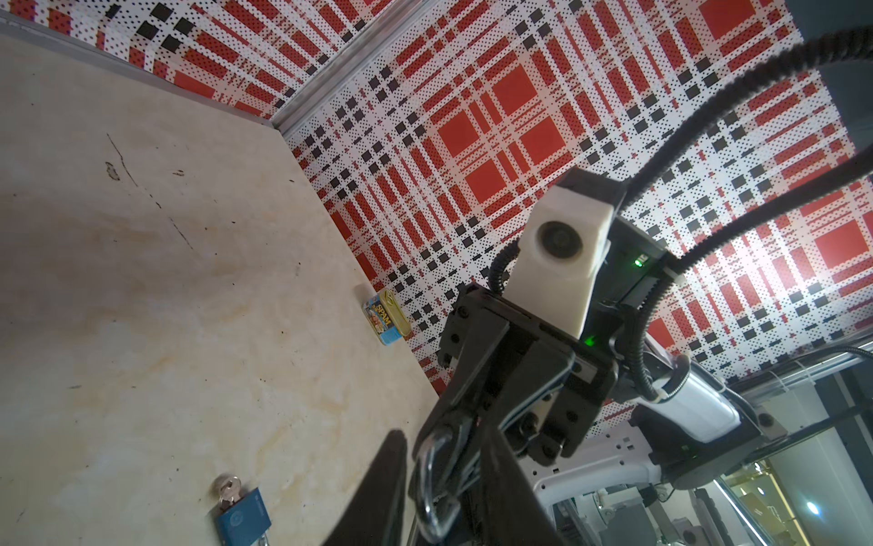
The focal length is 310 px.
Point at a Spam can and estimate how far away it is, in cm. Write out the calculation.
Location: (383, 311)
Endpoints: (375, 295), (398, 339)
Span in pixels = sqrt((398 - 375)^2 + (339 - 295)^2) = 50 px
Real span: about 9.3 cm
Depth = focal length * real span / span in pixels = 310 * 9.3 / 50 = 57.7 cm
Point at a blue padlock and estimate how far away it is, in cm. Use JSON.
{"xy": [243, 524], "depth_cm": 26.7}
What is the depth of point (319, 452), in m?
0.38
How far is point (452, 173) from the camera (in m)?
0.70
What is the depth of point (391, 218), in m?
0.74
